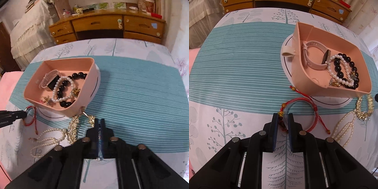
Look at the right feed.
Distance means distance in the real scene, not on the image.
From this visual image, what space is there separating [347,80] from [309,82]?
0.419ft

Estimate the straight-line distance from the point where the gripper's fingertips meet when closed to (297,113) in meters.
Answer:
0.021

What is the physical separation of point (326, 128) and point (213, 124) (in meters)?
0.198

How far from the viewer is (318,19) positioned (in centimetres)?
22.2

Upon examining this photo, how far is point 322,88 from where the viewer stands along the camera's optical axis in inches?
4.19

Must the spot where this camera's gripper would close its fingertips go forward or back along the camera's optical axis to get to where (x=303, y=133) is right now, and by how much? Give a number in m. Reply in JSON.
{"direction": "back", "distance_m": 0.055}

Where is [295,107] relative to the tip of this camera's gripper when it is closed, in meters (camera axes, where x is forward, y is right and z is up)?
(0.007, 0.019, 0.010)

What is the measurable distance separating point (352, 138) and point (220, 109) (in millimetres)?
267

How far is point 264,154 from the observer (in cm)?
11.5

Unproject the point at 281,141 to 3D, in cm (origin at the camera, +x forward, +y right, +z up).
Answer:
(12.3, -0.3, -7.1)

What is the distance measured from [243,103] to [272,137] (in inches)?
3.10

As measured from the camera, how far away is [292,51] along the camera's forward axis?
128mm

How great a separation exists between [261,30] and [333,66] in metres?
0.187

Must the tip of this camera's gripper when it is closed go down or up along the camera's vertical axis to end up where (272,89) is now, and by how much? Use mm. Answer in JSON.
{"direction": "up", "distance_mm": 38}

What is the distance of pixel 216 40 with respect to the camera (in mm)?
151

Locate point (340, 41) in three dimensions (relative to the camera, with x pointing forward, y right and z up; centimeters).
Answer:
(14.8, 13.1, 12.2)

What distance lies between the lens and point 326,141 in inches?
2.49

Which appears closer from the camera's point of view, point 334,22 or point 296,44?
point 296,44

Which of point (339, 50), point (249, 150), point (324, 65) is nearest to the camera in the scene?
point (249, 150)

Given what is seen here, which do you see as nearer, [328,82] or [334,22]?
[328,82]

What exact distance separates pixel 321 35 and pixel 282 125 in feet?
0.630

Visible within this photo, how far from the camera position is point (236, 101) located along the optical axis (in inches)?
5.06

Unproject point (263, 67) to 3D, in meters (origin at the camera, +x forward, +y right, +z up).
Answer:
(0.148, -0.036, 0.048)

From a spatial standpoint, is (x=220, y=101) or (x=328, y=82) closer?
(x=220, y=101)

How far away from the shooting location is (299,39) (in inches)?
4.41

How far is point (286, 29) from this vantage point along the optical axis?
7.16 inches

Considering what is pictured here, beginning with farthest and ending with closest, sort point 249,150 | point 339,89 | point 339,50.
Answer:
1. point 339,50
2. point 339,89
3. point 249,150
